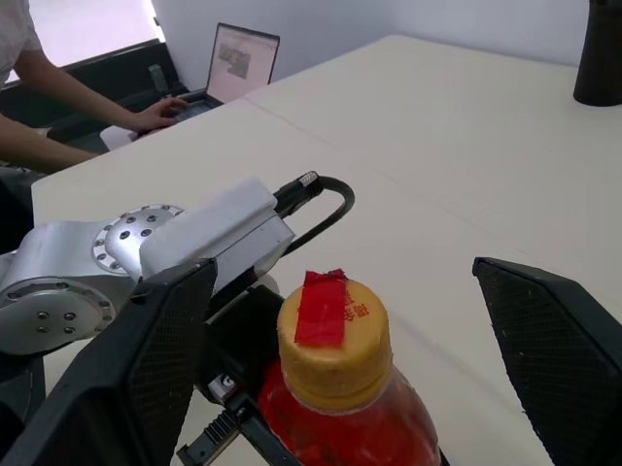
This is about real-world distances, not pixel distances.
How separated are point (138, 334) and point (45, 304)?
0.155 metres

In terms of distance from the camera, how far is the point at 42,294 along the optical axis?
0.592 feet

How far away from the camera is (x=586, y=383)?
64mm

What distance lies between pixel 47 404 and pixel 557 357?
0.086 meters

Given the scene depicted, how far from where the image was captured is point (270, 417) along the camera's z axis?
0.391 ft

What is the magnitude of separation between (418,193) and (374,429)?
0.333 meters

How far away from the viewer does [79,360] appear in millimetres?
61

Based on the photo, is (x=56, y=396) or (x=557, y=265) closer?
(x=56, y=396)

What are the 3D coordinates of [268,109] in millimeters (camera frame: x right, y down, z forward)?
(-66, -208, 638)

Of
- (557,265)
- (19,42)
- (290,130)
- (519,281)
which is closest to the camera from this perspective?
(519,281)

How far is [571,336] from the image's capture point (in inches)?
2.65

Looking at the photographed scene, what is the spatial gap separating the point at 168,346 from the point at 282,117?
1.858 ft

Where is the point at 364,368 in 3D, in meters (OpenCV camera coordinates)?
(0.013, 0.031, 0.088)

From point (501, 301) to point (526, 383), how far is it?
0.019 meters

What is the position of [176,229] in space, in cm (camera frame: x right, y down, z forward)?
(-4.3, -0.1, 12.6)

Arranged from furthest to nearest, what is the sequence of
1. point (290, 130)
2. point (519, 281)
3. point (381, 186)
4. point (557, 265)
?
point (290, 130) → point (381, 186) → point (557, 265) → point (519, 281)

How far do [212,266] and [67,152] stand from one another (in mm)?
853

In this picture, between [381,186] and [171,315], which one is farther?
[381,186]

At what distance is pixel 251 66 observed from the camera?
1036 millimetres

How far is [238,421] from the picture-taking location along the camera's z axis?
145 mm

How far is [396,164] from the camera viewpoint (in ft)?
1.489

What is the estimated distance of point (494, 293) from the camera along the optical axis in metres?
0.095

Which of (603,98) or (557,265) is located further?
(603,98)
